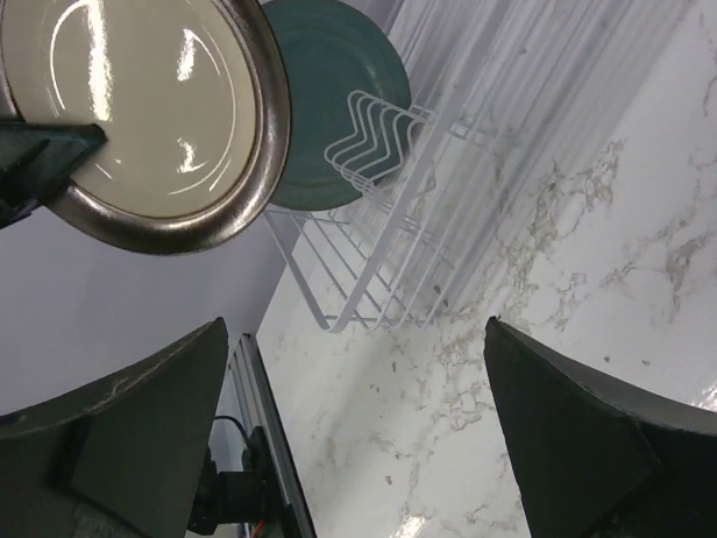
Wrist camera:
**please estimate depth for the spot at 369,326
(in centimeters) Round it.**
51 centimeters.

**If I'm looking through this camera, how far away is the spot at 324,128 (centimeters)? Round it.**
51 centimeters.

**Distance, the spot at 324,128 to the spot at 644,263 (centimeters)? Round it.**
35 centimeters.

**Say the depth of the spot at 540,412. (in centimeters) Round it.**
10 centimeters.

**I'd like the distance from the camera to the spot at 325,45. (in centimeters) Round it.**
47 centimeters.

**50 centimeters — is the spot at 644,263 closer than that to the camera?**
Yes.

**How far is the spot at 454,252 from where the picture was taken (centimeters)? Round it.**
42 centimeters.

